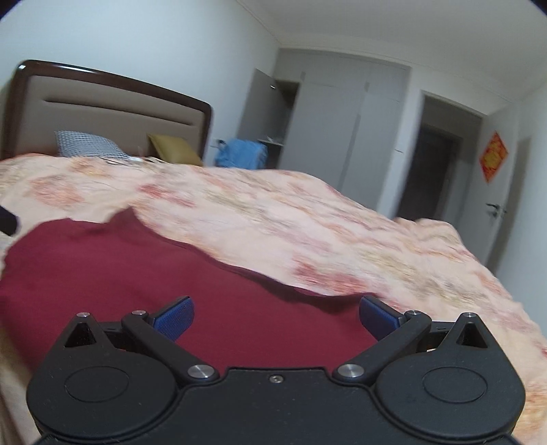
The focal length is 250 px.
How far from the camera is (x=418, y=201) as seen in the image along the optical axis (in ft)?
12.853

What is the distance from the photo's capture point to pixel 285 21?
2.434 meters

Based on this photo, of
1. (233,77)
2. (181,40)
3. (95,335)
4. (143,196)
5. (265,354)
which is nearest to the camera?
(95,335)

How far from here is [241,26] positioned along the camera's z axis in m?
2.179

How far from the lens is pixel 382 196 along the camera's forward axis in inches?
108.05

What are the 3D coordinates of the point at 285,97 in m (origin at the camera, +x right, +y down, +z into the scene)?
(0.134, -2.073, 3.459)

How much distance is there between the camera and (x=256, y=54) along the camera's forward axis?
2.605 meters

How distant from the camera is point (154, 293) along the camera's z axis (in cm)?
23.8

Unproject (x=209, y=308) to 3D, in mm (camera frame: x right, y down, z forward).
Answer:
(-69, 75, 246)

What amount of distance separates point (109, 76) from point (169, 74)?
28.16 inches

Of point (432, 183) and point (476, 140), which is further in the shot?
point (432, 183)

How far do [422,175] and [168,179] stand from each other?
421.9 centimetres

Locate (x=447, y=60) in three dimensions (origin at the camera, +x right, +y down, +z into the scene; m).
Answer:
(1.978, -2.035, 1.946)

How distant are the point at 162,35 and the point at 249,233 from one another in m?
2.151

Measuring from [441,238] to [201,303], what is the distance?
3.566 feet

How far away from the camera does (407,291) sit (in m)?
0.431

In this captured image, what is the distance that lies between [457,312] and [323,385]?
0.466 metres

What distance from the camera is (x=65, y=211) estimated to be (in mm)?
353

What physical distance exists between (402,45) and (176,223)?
10.624 feet

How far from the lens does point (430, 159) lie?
12.148ft

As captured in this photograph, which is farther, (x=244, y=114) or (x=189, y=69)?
(x=244, y=114)

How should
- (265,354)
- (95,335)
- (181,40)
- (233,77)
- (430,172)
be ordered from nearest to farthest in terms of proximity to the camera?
(95,335)
(265,354)
(181,40)
(233,77)
(430,172)

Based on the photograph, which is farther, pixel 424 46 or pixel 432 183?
pixel 432 183
